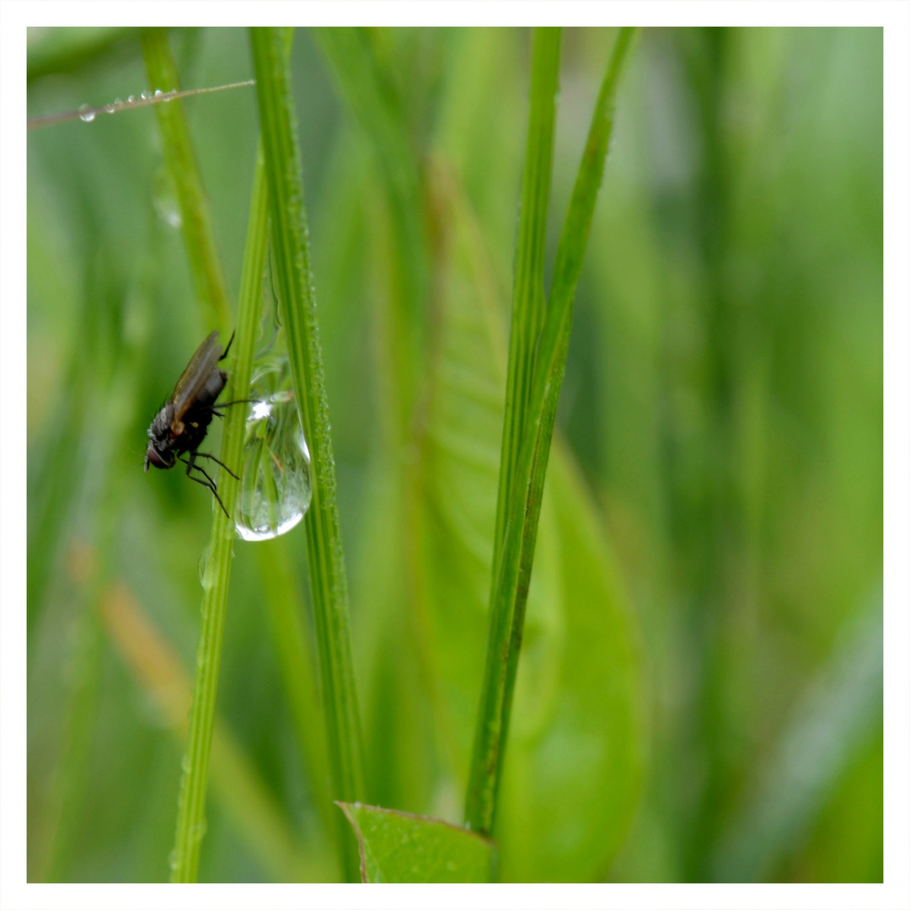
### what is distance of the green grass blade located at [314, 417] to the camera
approximately 2.0 in

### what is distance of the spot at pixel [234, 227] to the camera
approximately 3.6 in

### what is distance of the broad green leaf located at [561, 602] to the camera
approximately 2.5 in

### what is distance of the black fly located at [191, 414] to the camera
approximately 2.3 in

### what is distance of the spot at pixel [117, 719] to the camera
approximately 3.5 in

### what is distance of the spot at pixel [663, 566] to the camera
approximately 3.5 in

